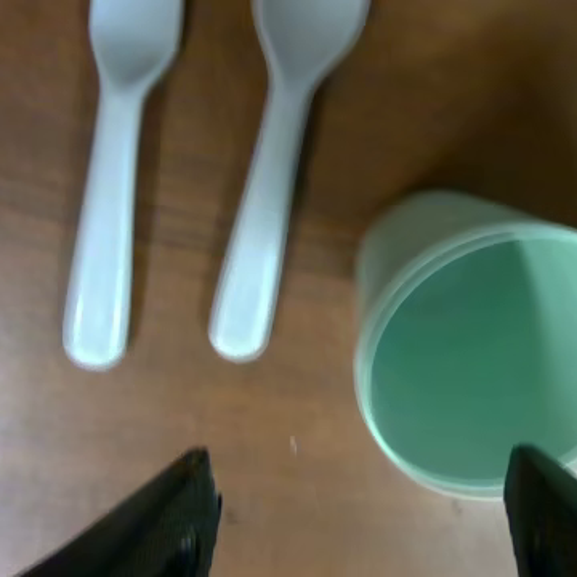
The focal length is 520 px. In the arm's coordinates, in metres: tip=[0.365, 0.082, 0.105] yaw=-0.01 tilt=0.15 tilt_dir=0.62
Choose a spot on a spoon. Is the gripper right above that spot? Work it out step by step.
Spoon: pixel (310, 29)
Spot straight below the gripper: (331, 270)
Gap right in the picture ≈ -0.007 m
Gap up in the picture ≈ 0.084 m
Picture right, in the arm's axes = (cos(yaw), sin(yaw)) = (cos(-0.01), sin(-0.01)) = (1.000, -0.010)
Picture up, in the arm's axes = (-sin(yaw), cos(yaw)) = (0.010, 1.000)
Move = gap right × picture right + gap up × picture up = -0.007 × (1.000, -0.010) + 0.084 × (0.010, 1.000) = (-0.006, 0.084) m
Goal = tip + move = (0.365, 0.082) + (-0.006, 0.084) = (0.359, 0.166) m
Length of the move = √((-0.006)² + 0.084²) = 0.084 m
Lined up (within 0.02 m)? 0.084 ≥ 0.02, so no
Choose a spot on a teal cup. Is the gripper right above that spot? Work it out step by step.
Teal cup: pixel (510, 351)
Spot straight below the gripper: (331, 270)
Gap right in the picture ≈ 0.061 m
Gap up in the picture ≈ -0.020 m
Picture right, in the arm's axes = (cos(yaw), sin(yaw)) = (cos(-0.01), sin(-0.01)) = (1.000, -0.010)
Picture up, in the arm's axes = (-sin(yaw), cos(yaw)) = (0.010, 1.000)
Move = gap right × picture right + gap up × picture up = 0.061 × (1.000, -0.010) + (-0.020) × (0.010, 1.000) = (0.061, -0.021) m
Goal = tip + move = (0.365, 0.082) + (0.061, -0.021) = (0.426, 0.061) m
Length of the move = √(0.061² + (-0.021)²) = 0.065 m
Lined up (within 0.02 m)? 0.065 ≥ 0.02, so no
